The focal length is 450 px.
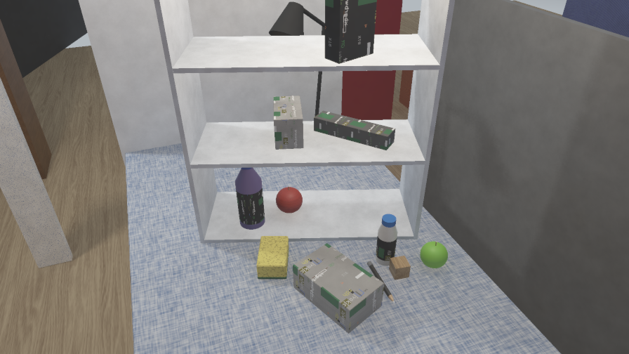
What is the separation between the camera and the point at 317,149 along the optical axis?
1.006 m

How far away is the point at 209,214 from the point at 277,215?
0.556 ft

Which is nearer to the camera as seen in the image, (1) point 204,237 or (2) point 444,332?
(2) point 444,332

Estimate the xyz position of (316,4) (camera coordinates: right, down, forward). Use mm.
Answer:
(5, -530, 1400)

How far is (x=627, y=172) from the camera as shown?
0.966 metres

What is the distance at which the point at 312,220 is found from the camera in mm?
1134

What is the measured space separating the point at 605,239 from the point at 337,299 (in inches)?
26.24

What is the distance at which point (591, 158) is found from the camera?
1043mm

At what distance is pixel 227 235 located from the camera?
1.087m

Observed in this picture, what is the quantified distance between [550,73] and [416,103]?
359 millimetres

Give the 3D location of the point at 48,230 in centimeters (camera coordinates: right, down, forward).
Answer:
(-115.4, 23.0, 197.7)

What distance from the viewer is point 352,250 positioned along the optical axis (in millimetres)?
1056

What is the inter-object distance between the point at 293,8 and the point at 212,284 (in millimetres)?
705

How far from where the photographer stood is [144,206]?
1.200m

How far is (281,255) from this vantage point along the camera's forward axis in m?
0.985

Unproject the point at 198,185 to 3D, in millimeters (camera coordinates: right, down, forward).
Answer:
(-262, 20, 1025)

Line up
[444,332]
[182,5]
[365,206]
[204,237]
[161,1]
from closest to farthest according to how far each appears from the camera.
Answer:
[161,1], [444,332], [182,5], [204,237], [365,206]

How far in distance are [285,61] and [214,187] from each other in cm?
46.5

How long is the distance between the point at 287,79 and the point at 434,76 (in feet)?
2.315

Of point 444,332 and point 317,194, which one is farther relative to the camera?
point 317,194

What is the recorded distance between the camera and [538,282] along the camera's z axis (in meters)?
1.284

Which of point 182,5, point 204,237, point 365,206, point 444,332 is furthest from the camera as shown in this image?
point 365,206

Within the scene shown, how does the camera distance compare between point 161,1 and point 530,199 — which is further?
point 530,199
